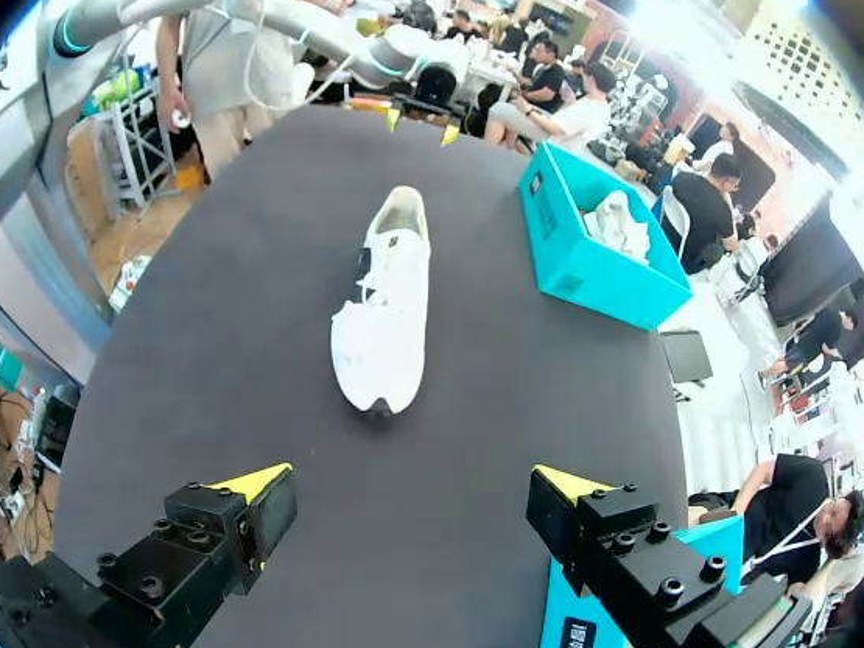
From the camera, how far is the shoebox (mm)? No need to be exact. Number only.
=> 468
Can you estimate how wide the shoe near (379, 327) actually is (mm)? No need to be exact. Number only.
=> 90
